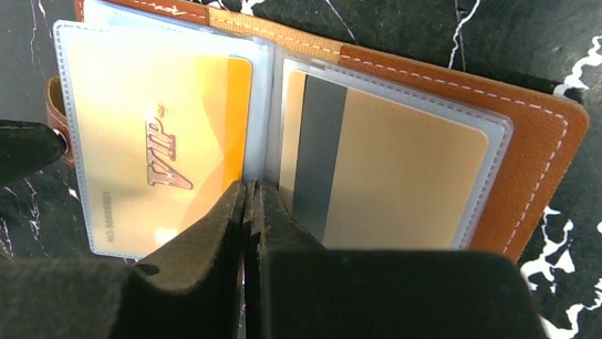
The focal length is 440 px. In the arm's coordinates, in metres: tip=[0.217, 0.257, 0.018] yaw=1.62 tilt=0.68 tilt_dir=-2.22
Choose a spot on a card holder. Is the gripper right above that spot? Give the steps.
Card holder: at (542, 127)
Spot straight below the gripper: (257, 179)
Error right in the image ≈ 0.078 m
Error up in the image ≈ 0.042 m
Image right, in the arm's axes = (cos(yaw), sin(yaw)) = (cos(1.62), sin(1.62)) = (-0.049, 0.999)
Image up, in the arm's axes = (-sin(yaw), cos(yaw)) = (-0.999, -0.049)
Move = error right × image right + error up × image up = 0.078 × (-0.049, 0.999) + 0.042 × (-0.999, -0.049) = (-0.046, 0.076) m
Goal = tip + move = (0.217, 0.257) + (-0.046, 0.076) = (0.171, 0.333) m
Length of the move = √((-0.046)² + 0.076²) = 0.089 m
Lined up (within 0.02 m)? 0.089 ≥ 0.02, so no
